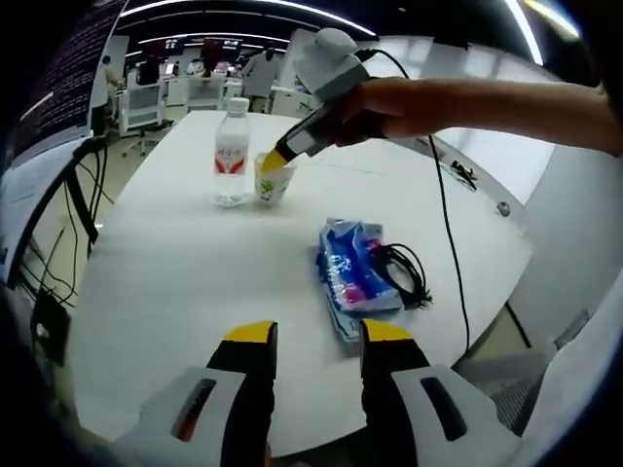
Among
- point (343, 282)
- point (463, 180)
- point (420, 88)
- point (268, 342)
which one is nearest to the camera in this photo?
point (268, 342)

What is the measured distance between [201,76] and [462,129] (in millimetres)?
3394

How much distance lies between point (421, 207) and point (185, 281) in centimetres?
60.5

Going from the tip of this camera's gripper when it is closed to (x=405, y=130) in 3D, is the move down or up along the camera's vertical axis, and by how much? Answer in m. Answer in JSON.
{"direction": "up", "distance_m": 0.156}

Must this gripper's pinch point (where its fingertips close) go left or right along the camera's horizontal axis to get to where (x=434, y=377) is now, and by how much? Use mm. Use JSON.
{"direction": "right", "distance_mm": 45}

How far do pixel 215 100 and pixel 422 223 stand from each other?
8.507ft

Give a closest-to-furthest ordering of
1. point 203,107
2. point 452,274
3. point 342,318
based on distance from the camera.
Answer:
point 342,318
point 452,274
point 203,107

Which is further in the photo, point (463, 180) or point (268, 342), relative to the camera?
point (463, 180)

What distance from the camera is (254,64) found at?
1875 millimetres

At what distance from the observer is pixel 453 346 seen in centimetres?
23.6

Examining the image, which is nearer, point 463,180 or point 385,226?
point 385,226

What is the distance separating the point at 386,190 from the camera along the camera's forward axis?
1.883 feet

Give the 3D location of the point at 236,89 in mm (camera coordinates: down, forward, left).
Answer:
(-2097, 2330, 1210)

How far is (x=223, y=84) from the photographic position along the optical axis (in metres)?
1.801

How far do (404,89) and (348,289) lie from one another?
230 millimetres

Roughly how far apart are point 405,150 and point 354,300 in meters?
1.300

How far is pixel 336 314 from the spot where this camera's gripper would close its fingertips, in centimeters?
11.0

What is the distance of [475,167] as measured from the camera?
6.470 ft

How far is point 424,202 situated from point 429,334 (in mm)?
476

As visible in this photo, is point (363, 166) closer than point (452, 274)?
No

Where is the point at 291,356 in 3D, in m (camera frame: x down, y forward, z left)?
(0.131, 0.188, 0.028)

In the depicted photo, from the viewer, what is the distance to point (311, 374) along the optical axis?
0.583ft

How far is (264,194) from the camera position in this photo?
1.110ft

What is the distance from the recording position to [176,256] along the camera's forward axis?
0.228 metres

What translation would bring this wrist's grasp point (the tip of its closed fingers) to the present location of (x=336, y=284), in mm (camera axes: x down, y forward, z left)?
(14, 122, -25)

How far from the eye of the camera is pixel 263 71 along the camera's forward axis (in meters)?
1.990

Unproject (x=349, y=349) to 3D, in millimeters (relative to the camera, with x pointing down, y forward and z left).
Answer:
(136, 209, -37)
